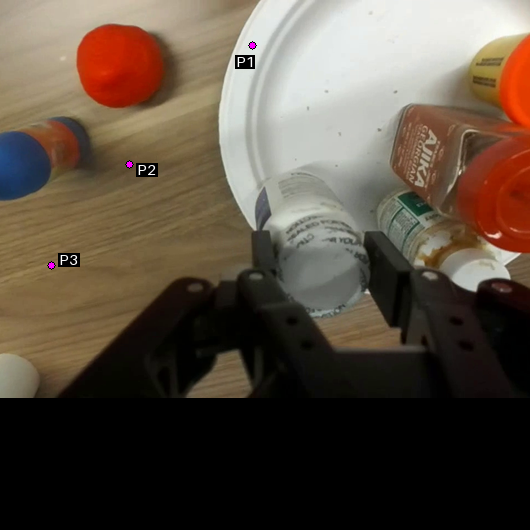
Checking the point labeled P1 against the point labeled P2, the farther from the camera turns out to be the point labeled P2.
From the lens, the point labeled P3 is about 0.287 meters away.
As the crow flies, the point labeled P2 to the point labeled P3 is 0.100 meters.
